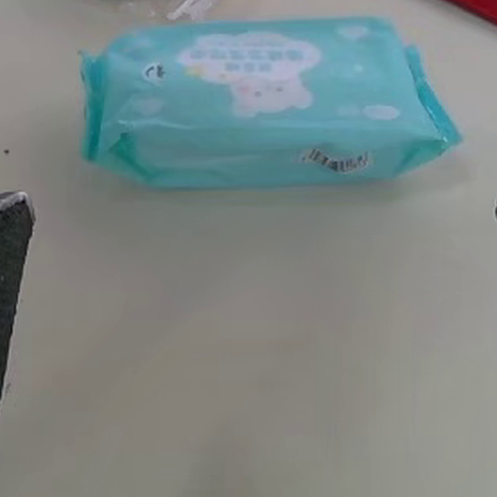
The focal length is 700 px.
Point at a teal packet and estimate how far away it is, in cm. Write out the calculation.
Pixel: (295, 101)
Edge pixels: (87, 109), (435, 98)
Size in pixels = sqrt((435 - 87)^2 + (109 - 98)^2) = 348 px
Physical size: about 10.0 cm
Distance = focal length * physical size / size in pixels = 700 * 10.0 / 348 = 20.1 cm
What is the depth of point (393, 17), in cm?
25.5
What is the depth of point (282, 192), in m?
0.202
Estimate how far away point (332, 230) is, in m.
0.194
